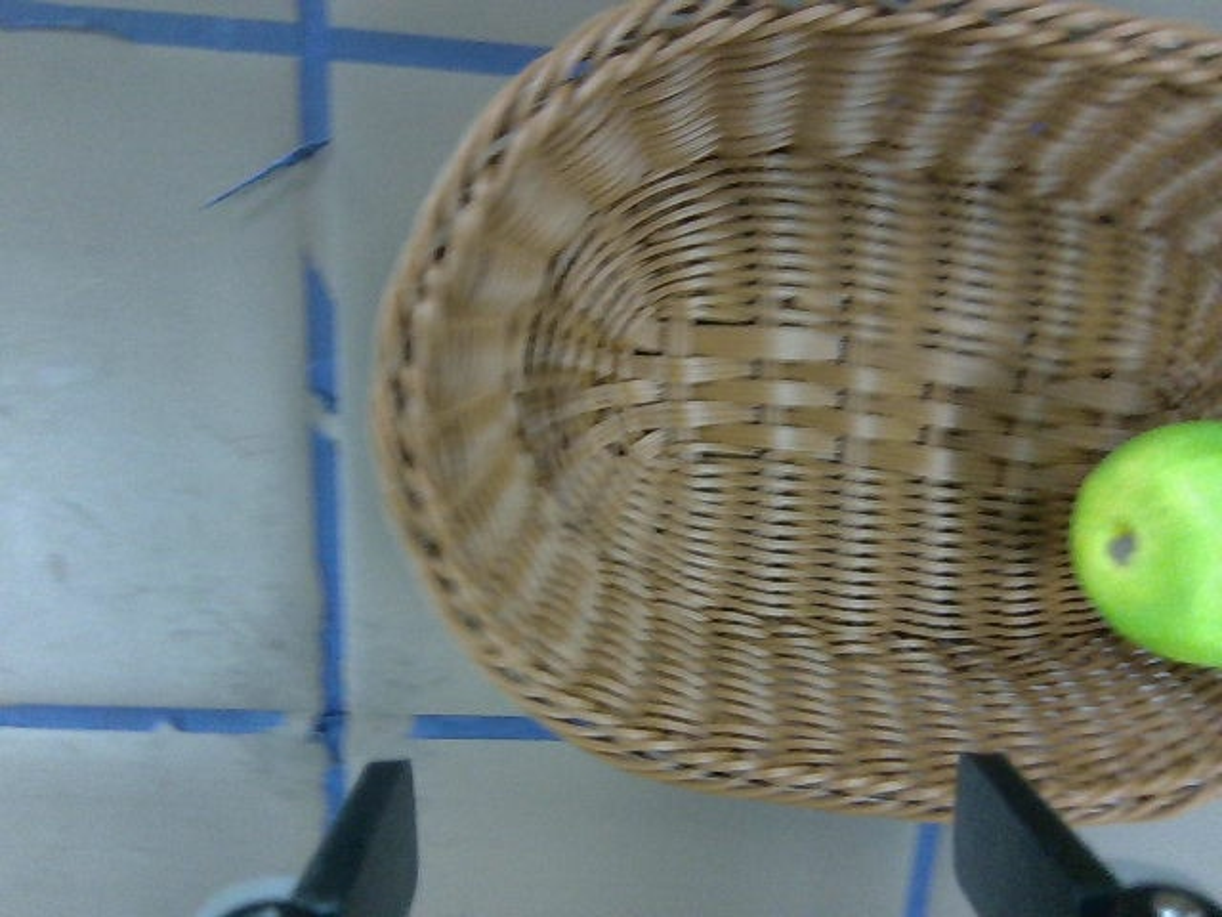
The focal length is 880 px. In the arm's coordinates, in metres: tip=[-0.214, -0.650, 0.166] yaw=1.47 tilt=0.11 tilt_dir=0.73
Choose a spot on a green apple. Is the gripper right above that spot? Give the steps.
Green apple: at (1148, 511)
Going straight down, the gripper lands at: (615, 550)
Offset right in the image ≈ 0.160 m
Offset up in the image ≈ 0.022 m
Image right, in the arm's axes = (cos(yaw), sin(yaw)) = (cos(1.47), sin(1.47)) = (0.101, 0.995)
Image up, in the arm's axes = (-sin(yaw), cos(yaw)) = (-0.995, 0.101)
Move = offset right * image right + offset up * image up = 0.160 * (0.101, 0.995) + 0.022 * (-0.995, 0.101) = (-0.006, 0.161) m
Target = tip + move = (-0.214, -0.650) + (-0.006, 0.161) = (-0.220, -0.489) m
Length of the move = sqrt((-0.006)^2 + 0.161^2) = 0.161 m
Lined up (within 0.02 m)? 0.161 >= 0.02, so no
